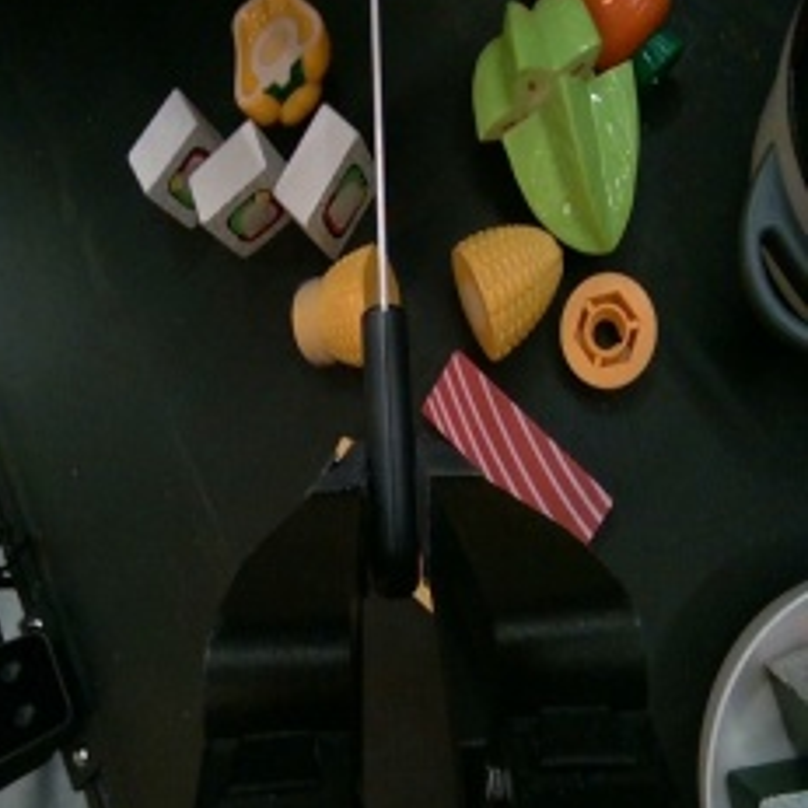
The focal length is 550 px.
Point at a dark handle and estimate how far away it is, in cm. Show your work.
Position in the image: (390, 445)
Edges: (370, 453), (415, 452)
Size in pixels = √((415 - 370)² + (453 - 452)²) = 45 px
Actual size ≈ 1.0 cm
Distance = focal length · actual size / size in pixels = 550 · 1.0 / 45 = 12.2 cm
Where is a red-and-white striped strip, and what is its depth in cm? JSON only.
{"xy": [484, 421], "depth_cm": 22.5}
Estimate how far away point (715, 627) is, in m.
0.20
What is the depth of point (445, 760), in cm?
22.3
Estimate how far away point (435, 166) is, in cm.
25.8
